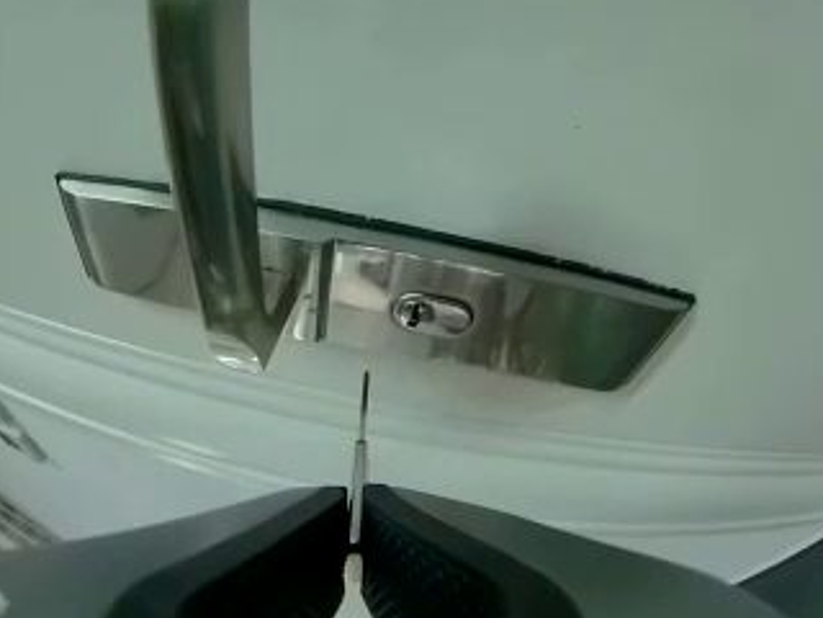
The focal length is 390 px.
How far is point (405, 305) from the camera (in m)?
0.176
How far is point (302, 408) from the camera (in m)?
0.257
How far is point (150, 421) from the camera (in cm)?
29.3
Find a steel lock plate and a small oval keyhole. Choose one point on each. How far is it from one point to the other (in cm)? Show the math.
Steel lock plate: at (592, 333), depth ≈ 16.7 cm
Small oval keyhole: at (430, 318), depth ≈ 17.8 cm
Gap in the image plane ≈ 7.7 cm
Depth gap = 17.8 - 16.7 = 1.1 cm
Distance = √(gap in the image plane² + depth gap²) = √(7.7² + 1.1²) = 7.8 cm
